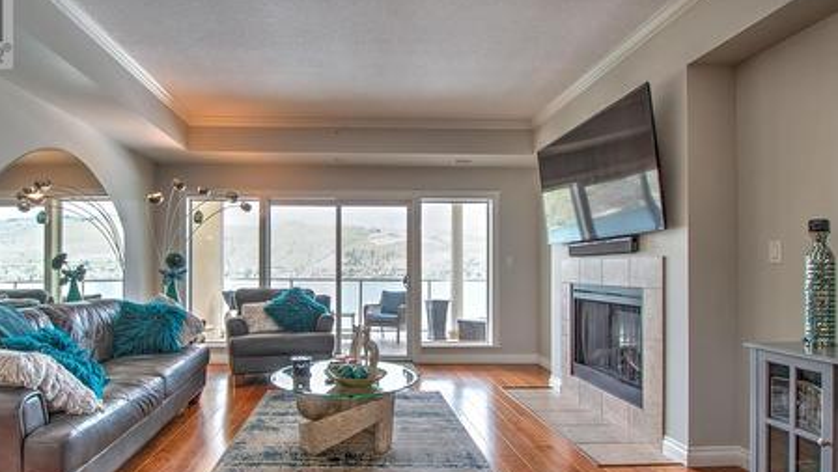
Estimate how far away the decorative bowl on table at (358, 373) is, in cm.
311.9
